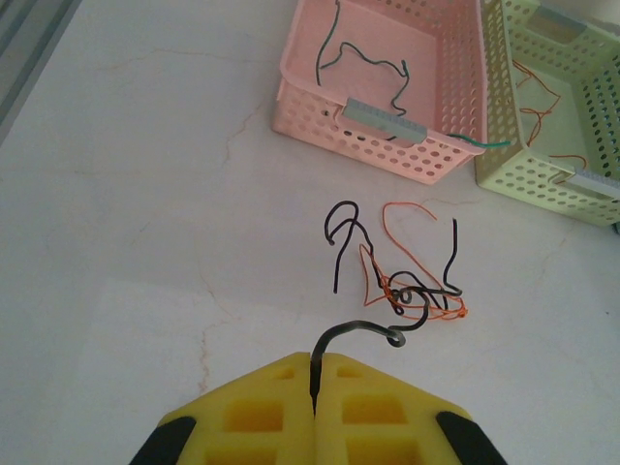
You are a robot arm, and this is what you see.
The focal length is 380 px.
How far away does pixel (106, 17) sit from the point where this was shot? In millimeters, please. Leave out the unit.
397

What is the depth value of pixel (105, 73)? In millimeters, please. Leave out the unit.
369

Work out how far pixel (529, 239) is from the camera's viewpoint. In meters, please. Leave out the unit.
0.442

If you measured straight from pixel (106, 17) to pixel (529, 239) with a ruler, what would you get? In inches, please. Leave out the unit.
20.8

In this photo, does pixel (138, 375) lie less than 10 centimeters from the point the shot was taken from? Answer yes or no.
no

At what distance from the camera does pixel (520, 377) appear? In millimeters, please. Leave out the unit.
364

